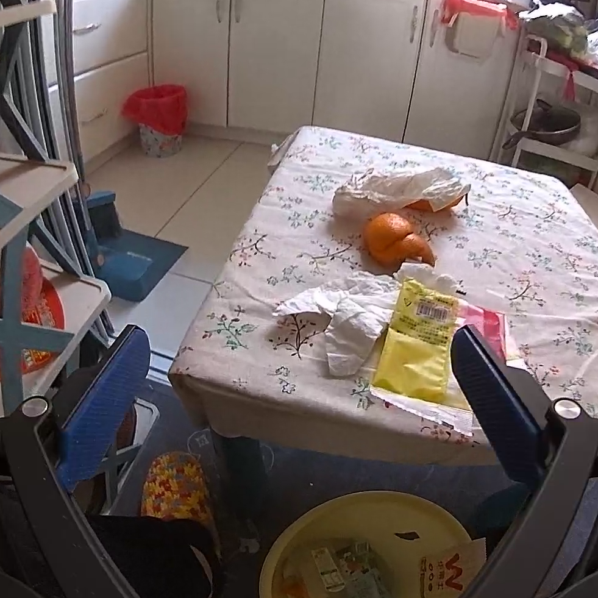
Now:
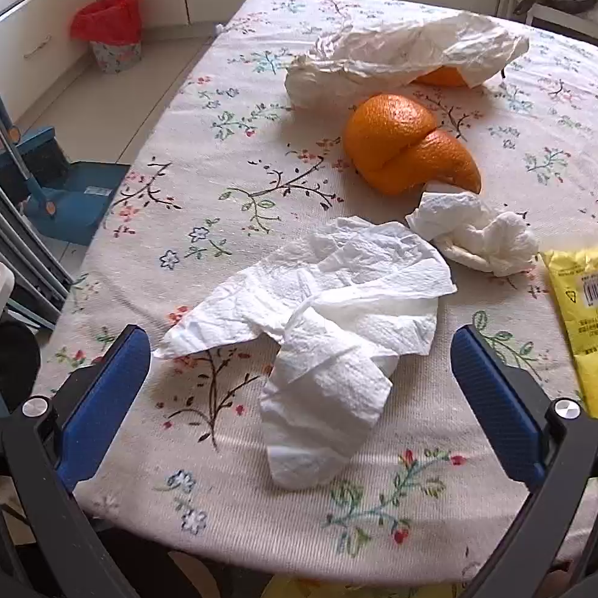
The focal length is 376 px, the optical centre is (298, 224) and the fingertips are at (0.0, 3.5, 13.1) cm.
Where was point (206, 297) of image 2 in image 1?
[295, 296]
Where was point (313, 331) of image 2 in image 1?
[349, 305]
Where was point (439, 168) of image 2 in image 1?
[412, 251]
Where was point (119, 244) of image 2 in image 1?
[242, 270]
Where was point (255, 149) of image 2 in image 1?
[314, 235]
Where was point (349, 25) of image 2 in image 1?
[371, 167]
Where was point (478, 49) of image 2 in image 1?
[441, 190]
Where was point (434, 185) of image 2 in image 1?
[408, 260]
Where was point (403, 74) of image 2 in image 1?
[399, 202]
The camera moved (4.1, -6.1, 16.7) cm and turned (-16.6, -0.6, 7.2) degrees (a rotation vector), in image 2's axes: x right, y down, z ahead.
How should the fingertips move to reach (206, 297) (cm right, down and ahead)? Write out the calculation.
Match in image 1: (295, 296)
Lens distortion: small
With the camera's turn undone = (295, 296) rotated by (16.6, 0.6, -7.2) degrees = (301, 186)
Disparity in y = 186 - 297 = -111 px
Pixels from centre = 186 - 224 = -38 px
Depth = (focal length · move down - pixels from centre · move ahead) / disparity = (376 · (-6.1) - (-38) · 16.7) / (-111) = (-2293.6 - (-634.6)) / (-111) = -1659 / (-111) = 14.9 cm
Right of the camera ≈ -3.8 cm
Down from the camera ≈ 3.0 cm
Offset = (right, down, depth) - fingertips = (-3.8, 3.0, 14.9) - (0.0, 3.5, 13.1) = (-3.8, -0.5, 1.8) cm
If I closed now, would that point be between the fingertips? no
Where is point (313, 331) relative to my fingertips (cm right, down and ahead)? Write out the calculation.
Match in image 1: (349, 305)
Lens distortion: small
With the camera's turn undone = (349, 305) rotated by (16.6, 0.6, -7.2) degrees = (355, 188)
Disparity in y = 188 - 331 = -143 px
Pixels from centre = 188 - 224 = -36 px
Depth = (focal length · move down - pixels from centre · move ahead) / disparity = (376 · (-6.1) - (-36) · 16.7) / (-143) = (-2293.6 - (-601.2)) / (-143) = -1692.4 / (-143) = 11.8 cm
Right of the camera = (x - centre x) · depth / focal length = (313 - 298) · 11.8 / 376 = 0.5 cm
Down from the camera = (y - centre y) · depth / focal length = (331 - 224) · 11.8 / 376 = 3.4 cm
Offset = (right, down, depth) - fingertips = (0.5, 3.4, 11.8) - (0.0, 3.5, 13.1) = (0.5, -0.1, -1.3) cm
If I closed now, would that point be between the fingertips? yes
